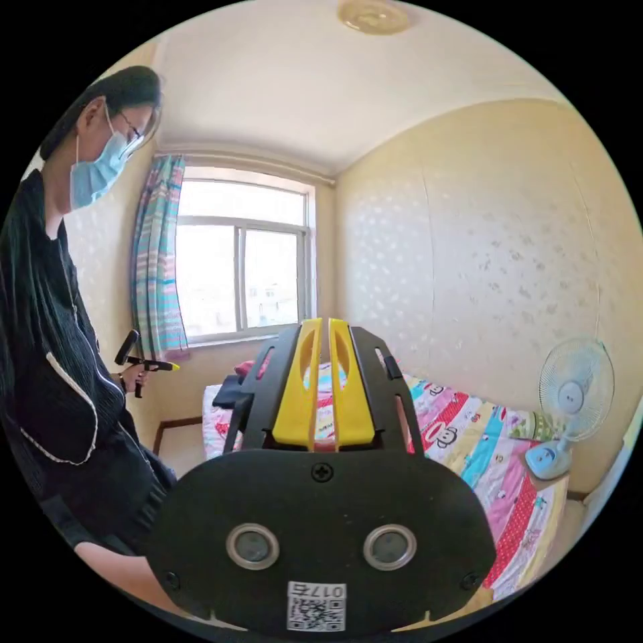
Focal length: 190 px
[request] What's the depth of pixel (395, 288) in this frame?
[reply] 160.7 centimeters
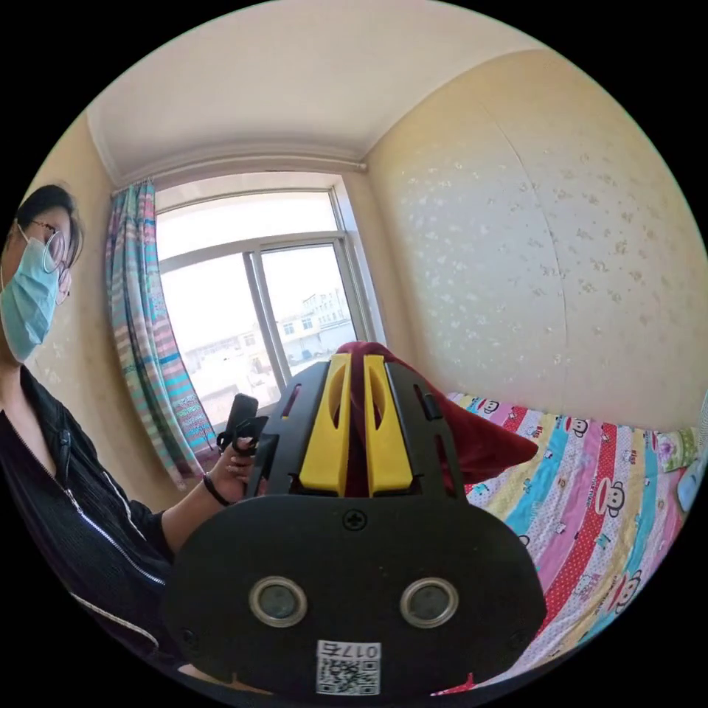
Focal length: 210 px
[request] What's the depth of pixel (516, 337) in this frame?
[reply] 105.8 centimeters
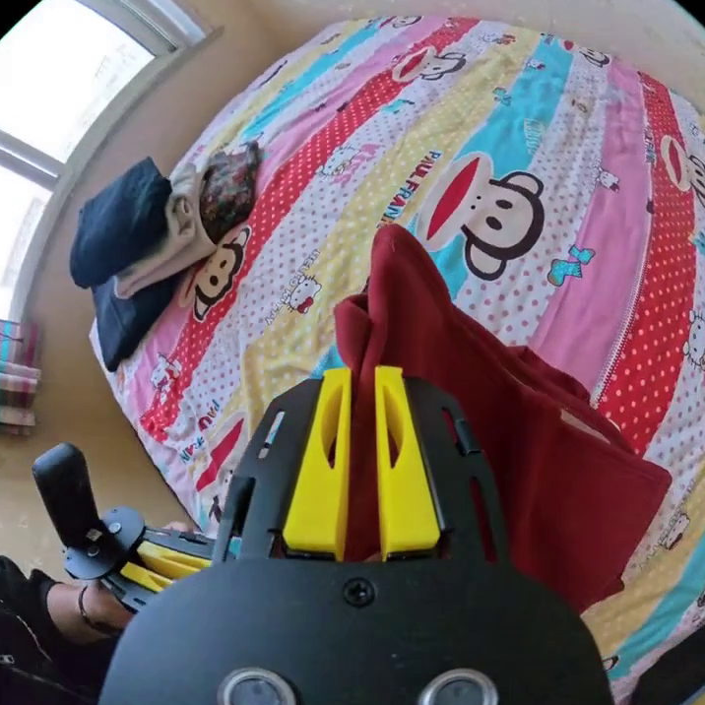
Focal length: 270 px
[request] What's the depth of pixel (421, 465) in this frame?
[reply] 7.3 centimeters
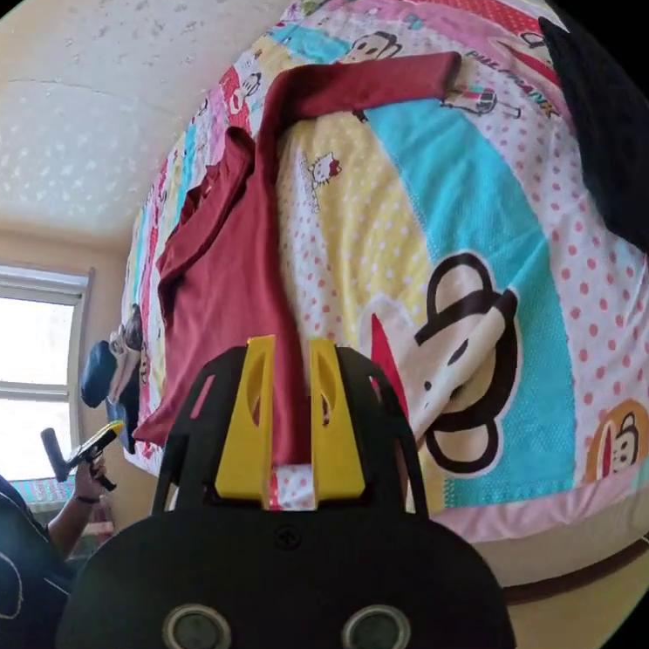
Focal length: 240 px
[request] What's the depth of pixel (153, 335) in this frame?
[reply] 65.4 centimeters
